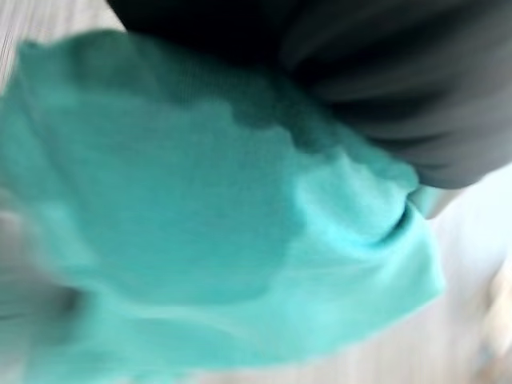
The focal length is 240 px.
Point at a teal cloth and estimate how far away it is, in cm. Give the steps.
Pixel: (228, 230)
Edges: (29, 217), (414, 171)
Size in pixels = √((414 − 29)² + (217 − 171)²) = 388 px
Actual size ≈ 14.0 cm
Depth = focal length × actual size ÷ size in pixels = 240 × 14.0 ÷ 388 = 8.7 cm
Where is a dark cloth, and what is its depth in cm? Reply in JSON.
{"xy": [413, 72], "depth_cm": 5.8}
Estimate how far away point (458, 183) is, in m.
0.092
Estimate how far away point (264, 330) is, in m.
0.113
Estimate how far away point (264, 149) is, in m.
0.076
